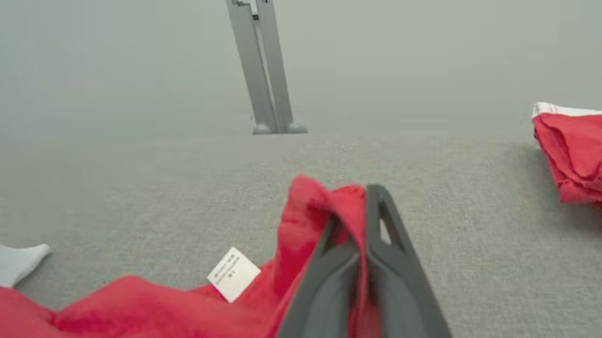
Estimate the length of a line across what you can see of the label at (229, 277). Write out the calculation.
Actual size ≈ 2.7 cm
Edges: (218, 290), (247, 258)
Size in the image = √((247 - 218)² + (290 - 258)²) = 43 px
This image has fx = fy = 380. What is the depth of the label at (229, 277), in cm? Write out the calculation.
Distance from the camera = focal length × actual size / size in the image = 380 × 2.7 / 43 = 23.9 cm
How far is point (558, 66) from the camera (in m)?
0.661
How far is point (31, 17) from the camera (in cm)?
67.4
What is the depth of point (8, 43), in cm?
70.3
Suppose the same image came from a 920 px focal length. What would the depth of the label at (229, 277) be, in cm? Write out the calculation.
Distance from the camera = focal length × actual size / size in the image = 920 × 2.7 / 43 = 57.8 cm
